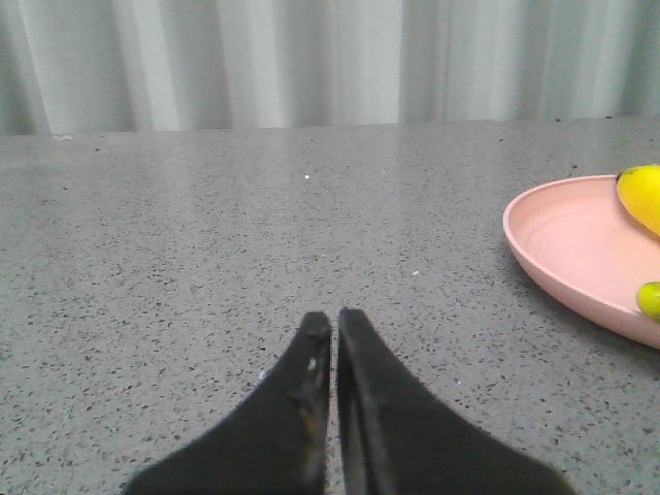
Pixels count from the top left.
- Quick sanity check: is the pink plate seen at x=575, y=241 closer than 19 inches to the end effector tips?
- yes
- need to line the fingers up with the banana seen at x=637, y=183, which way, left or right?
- Going by the photo, right.
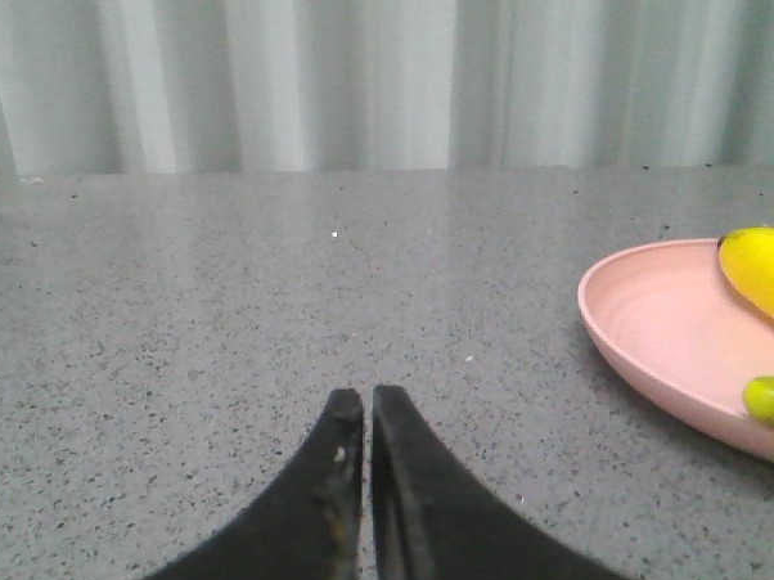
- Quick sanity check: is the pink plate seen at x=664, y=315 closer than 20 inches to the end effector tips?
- yes
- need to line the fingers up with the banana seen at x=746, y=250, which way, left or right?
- Going by the photo, right.
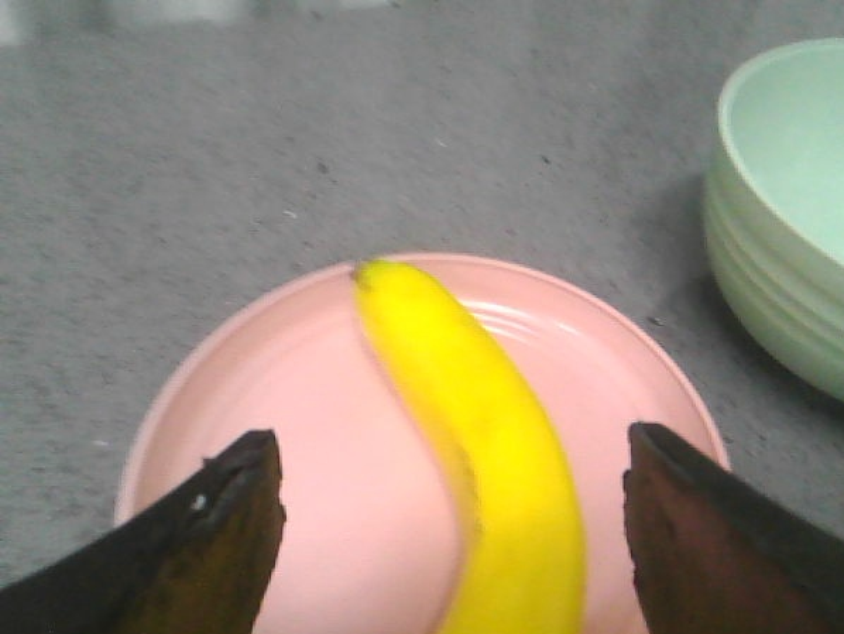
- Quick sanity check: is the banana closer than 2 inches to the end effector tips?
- no
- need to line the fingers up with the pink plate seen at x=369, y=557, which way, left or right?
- Going by the photo, left.
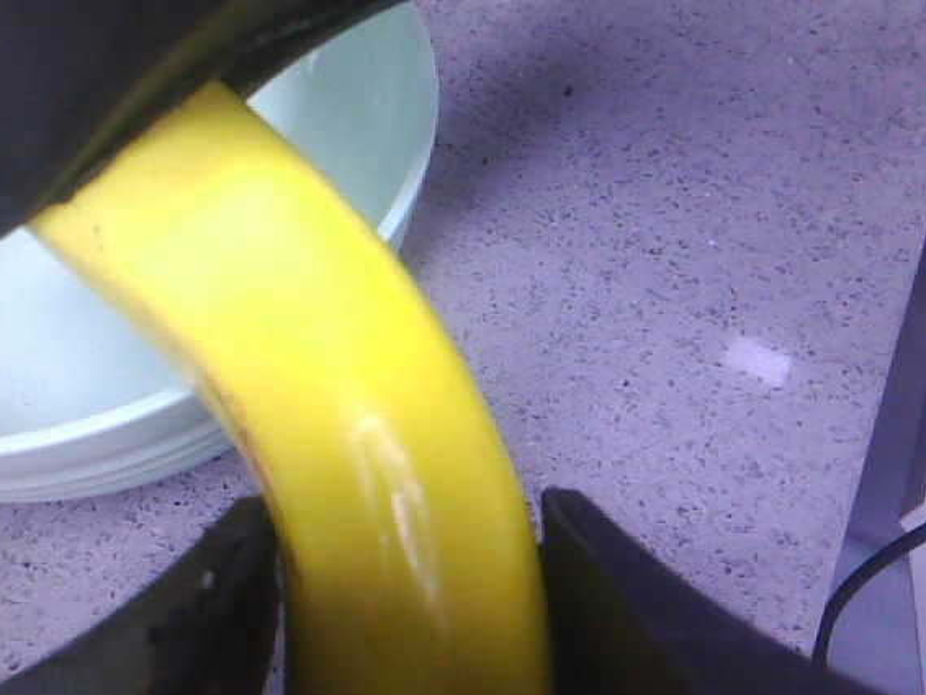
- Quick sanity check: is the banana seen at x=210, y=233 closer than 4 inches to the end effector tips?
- yes
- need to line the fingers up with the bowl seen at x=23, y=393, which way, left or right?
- Going by the photo, left.
